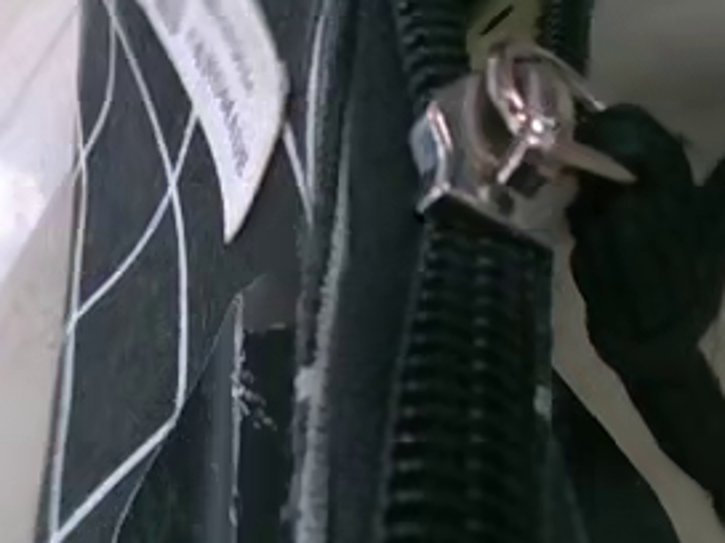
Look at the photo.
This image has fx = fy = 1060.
> distance from camera to the spot at pixel (625, 118)?
The camera sees the spot at pixel (625, 118) at a depth of 7.3 cm.
> Give me the range from the camera to the spot at pixel (267, 230).
In this image, the depth of the spot at pixel (267, 230) is roughly 9.4 cm.
> the depth at the spot at pixel (641, 126)?
The spot at pixel (641, 126) has a depth from the camera of 7.3 cm.
> Which is the more distant of the spot at pixel (49, 115) and the spot at pixel (363, 107)?
Measured from the camera, the farther of the spot at pixel (49, 115) and the spot at pixel (363, 107) is the spot at pixel (49, 115).
> In this picture, how far from the camera is the spot at pixel (659, 46)?
Relative to the camera, the spot at pixel (659, 46) sits at a depth of 16.8 cm.
> The spot at pixel (667, 22) is how far from the camera?
Looking through the camera, the spot at pixel (667, 22) is about 17.1 cm away.
> distance from the spot at pixel (49, 115) to the spot at pixel (267, 230)?
A straight line from the spot at pixel (49, 115) to the spot at pixel (267, 230) would be 15.2 cm long.
